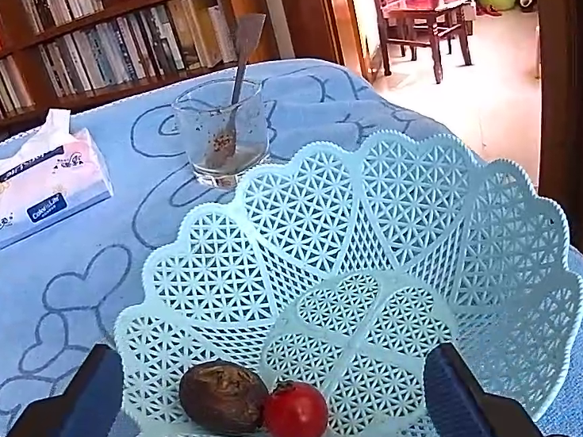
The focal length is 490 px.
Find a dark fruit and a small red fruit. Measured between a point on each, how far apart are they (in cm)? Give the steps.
Dark fruit: at (219, 394), depth ≈ 20.5 cm
Small red fruit: at (294, 412), depth ≈ 19.7 cm
Gap across the image ≈ 3.3 cm
Depth gap = 20.5 - 19.7 = 0.8 cm
Distance = √(gap across the image² + depth gap²) = √(3.3² + 0.8²) = 3.4 cm
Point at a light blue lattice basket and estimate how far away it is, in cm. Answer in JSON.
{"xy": [338, 266], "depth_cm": 28.1}
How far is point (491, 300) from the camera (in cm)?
21.6
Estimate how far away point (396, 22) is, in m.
2.678
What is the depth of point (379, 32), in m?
2.657
